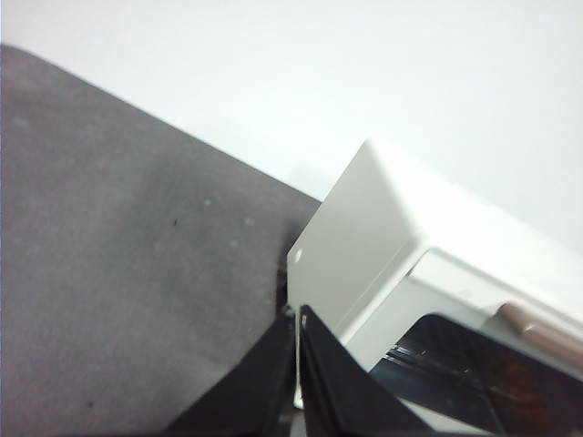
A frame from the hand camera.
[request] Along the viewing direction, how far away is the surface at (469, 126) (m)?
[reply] 0.68 metres
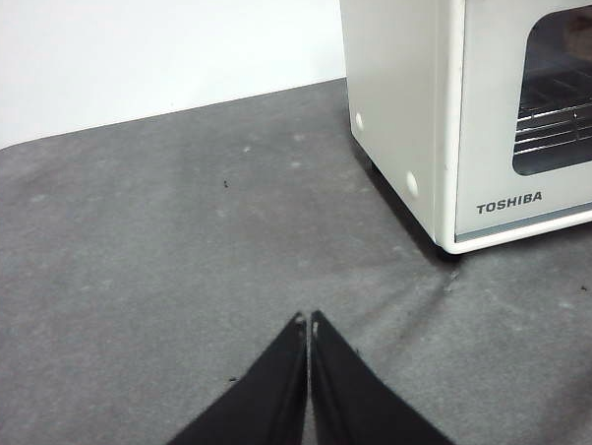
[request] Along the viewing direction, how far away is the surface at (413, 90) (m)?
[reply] 0.26 metres
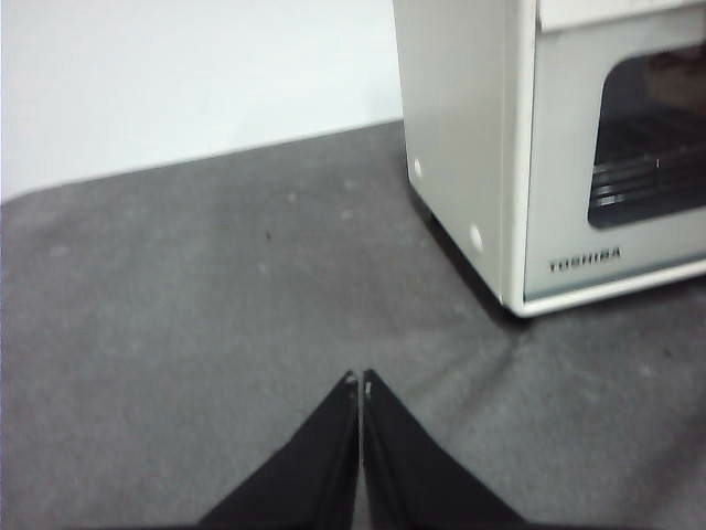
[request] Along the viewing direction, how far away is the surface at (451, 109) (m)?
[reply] 0.30 metres
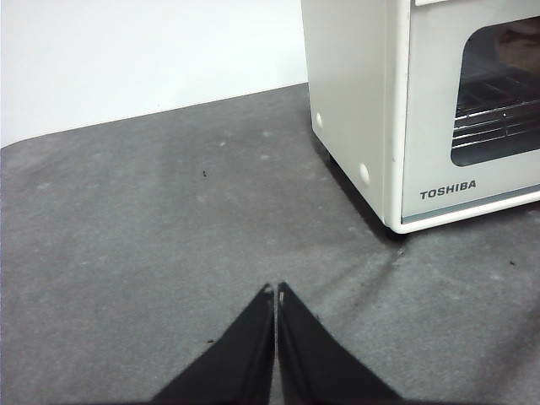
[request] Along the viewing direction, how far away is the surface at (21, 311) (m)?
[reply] 0.30 metres
